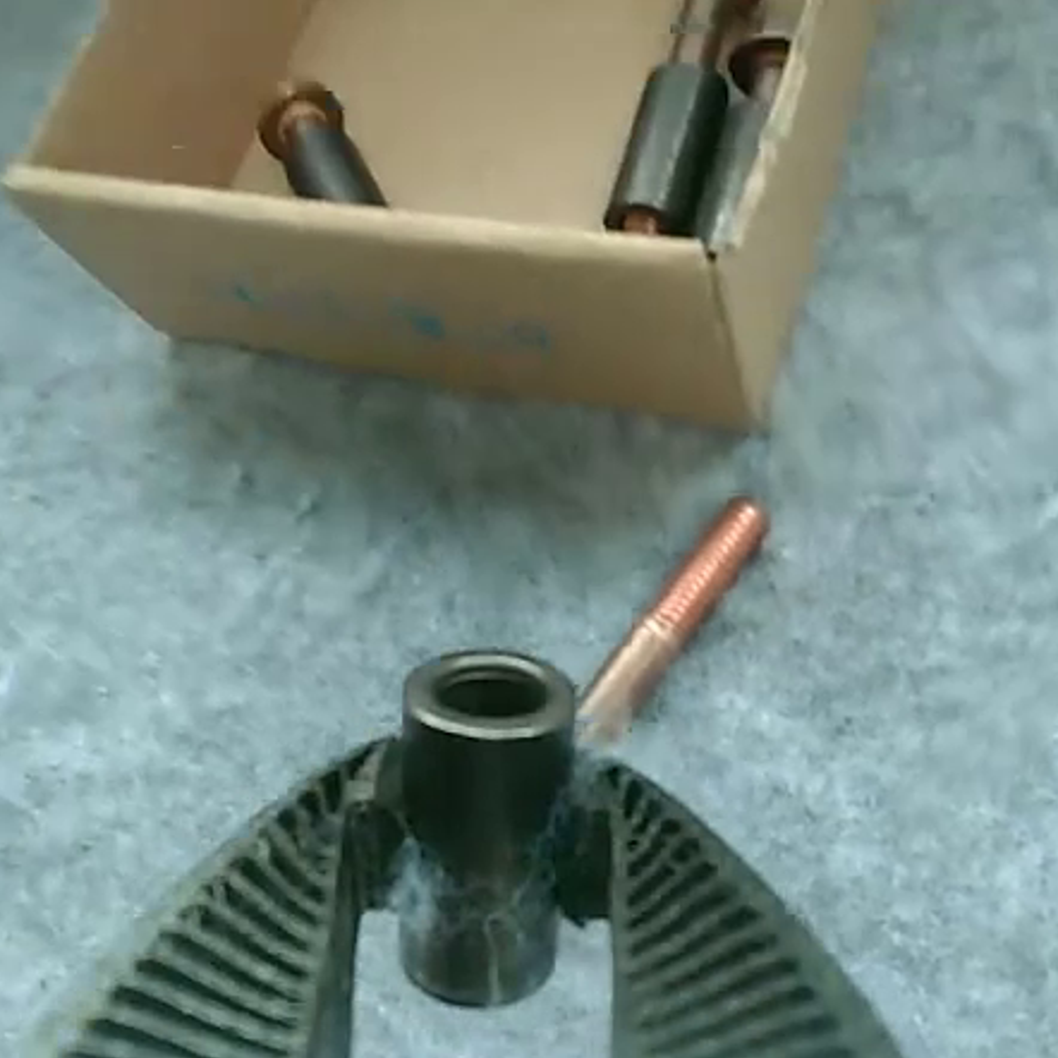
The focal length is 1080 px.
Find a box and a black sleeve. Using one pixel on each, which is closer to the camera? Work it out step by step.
Box: pixel (448, 293), depth ≈ 19.5 cm
Black sleeve: pixel (475, 822), depth ≈ 10.9 cm
Depths: 10.9 < 19.5
Closer to the camera: black sleeve
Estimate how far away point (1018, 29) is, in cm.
21.9
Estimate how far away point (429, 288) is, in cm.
19.6
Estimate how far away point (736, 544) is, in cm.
19.5
